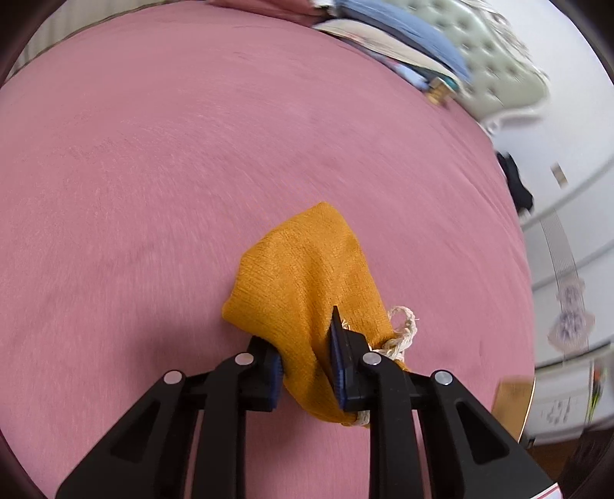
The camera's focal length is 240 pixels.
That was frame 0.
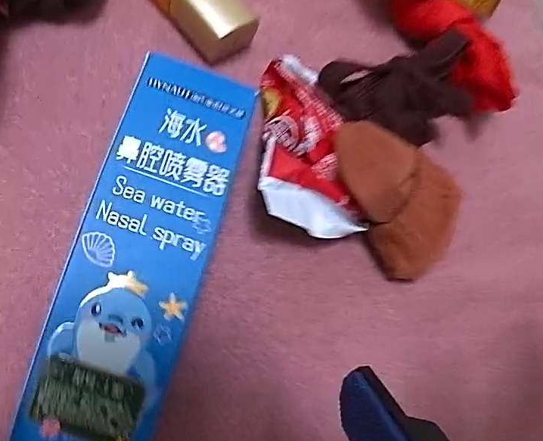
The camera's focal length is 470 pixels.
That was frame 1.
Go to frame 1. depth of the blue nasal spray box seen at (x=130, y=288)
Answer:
Seen from the camera, the blue nasal spray box seen at (x=130, y=288) lies at a depth of 0.156 m.
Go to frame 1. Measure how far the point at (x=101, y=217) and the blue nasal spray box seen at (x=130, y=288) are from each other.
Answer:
The point at (x=101, y=217) and the blue nasal spray box seen at (x=130, y=288) sit about 0.027 m from each other.
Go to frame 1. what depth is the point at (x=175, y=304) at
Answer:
The distance from the camera to the point at (x=175, y=304) is 0.161 m.
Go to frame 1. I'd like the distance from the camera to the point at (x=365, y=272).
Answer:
Relative to the camera, the point at (x=365, y=272) sits at a depth of 0.222 m.
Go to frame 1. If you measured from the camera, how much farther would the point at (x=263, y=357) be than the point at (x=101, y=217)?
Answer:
The point at (x=263, y=357) is more remote from the camera than the point at (x=101, y=217) by 0.040 m.
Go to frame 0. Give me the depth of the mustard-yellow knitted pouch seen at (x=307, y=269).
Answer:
The mustard-yellow knitted pouch seen at (x=307, y=269) lies at roughly 0.104 m from the camera.
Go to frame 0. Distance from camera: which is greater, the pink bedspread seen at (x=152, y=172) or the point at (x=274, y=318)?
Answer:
Between the pink bedspread seen at (x=152, y=172) and the point at (x=274, y=318), the greater distance from the camera belongs to the pink bedspread seen at (x=152, y=172).
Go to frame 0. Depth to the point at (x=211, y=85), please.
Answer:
The camera is separated from the point at (x=211, y=85) by 0.235 m.
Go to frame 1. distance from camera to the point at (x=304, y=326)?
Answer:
The point at (x=304, y=326) is at a depth of 0.205 m.
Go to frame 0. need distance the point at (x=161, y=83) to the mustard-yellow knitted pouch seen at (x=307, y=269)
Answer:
As the crow flies, the point at (x=161, y=83) to the mustard-yellow knitted pouch seen at (x=307, y=269) is 0.326 m.
